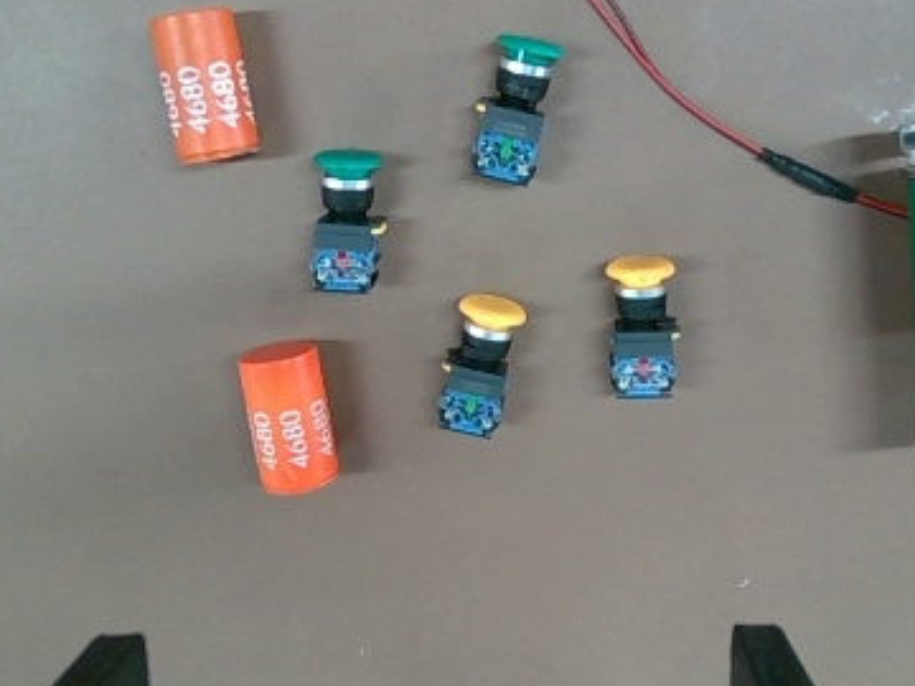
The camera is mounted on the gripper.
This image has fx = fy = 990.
the orange cylinder @ (199, 41) depth estimate = 52.4 cm
forward distance from the gripper tips along the tool axis to the yellow button @ (491, 313) = 39.8 cm
the orange cylinder @ (199, 41) left-right relation to gripper = left
gripper line to the yellow button @ (491, 313), vertical (wrist cam) = up by 0.8 cm
